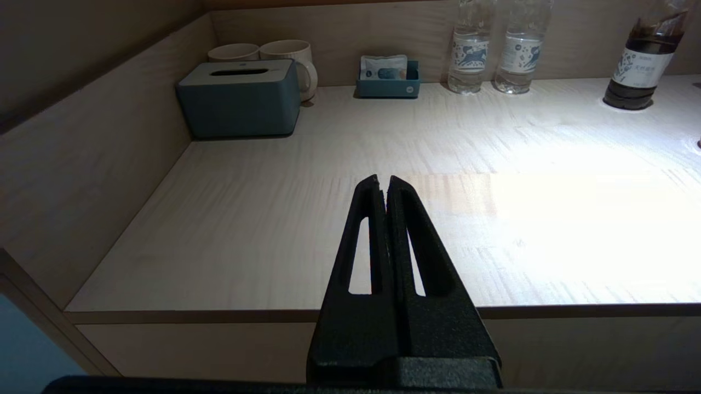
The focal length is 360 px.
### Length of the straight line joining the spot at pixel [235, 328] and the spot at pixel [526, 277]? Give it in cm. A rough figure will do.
My estimate is 27 centimetres.

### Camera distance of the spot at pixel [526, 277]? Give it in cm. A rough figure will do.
33 centimetres.

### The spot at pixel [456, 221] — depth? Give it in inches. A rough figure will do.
15 inches or so.

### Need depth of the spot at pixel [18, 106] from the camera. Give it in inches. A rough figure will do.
The depth is 12 inches.

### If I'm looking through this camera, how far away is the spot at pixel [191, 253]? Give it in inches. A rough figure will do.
Maybe 15 inches.

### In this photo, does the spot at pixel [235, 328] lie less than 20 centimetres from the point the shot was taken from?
nope

